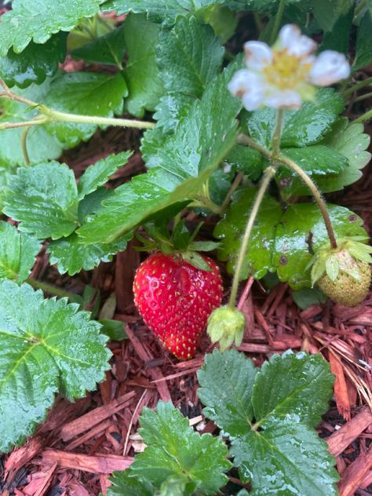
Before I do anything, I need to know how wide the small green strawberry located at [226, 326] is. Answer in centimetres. Maybe 1.0 centimetres.
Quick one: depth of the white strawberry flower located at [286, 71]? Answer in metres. Estimated at 0.183 metres.
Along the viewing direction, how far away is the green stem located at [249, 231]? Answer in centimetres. 22.0 centimetres or so.
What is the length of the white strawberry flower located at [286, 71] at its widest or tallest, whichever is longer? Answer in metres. I make the white strawberry flower located at [286, 71] about 0.027 metres.
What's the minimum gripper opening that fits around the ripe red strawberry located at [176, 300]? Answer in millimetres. It's about 27 millimetres across.
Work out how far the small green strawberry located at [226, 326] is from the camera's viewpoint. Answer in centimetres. That's 22.4 centimetres.
